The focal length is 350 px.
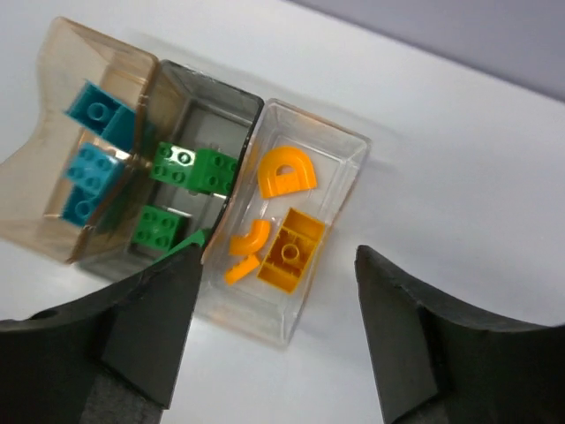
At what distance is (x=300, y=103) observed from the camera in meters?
0.31

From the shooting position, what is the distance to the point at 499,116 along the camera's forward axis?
12.07 inches

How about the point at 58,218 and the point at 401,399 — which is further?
the point at 58,218

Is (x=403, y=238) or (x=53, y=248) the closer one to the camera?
(x=53, y=248)

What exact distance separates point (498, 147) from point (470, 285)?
0.13 meters

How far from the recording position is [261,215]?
30.5cm

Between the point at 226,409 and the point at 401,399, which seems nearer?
the point at 401,399

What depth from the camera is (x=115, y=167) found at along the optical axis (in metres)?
0.26

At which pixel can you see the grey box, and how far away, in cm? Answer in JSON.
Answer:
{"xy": [213, 93], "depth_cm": 26.8}

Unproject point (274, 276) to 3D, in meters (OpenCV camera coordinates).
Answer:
(-0.011, 0.052, 0.269)

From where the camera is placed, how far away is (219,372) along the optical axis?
0.30 m

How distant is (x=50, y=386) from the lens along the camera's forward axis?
0.198 feet

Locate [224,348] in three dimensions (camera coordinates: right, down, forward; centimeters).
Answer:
(-5.7, 12.2, 30.4)

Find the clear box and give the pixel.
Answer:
[344, 169]

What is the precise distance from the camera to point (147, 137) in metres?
0.27

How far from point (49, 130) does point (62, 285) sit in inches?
5.32

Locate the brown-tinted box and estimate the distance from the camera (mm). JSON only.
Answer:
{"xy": [56, 55], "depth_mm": 250}

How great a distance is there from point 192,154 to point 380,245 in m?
0.18

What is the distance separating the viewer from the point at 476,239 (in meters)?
0.30

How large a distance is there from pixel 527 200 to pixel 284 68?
0.807 feet
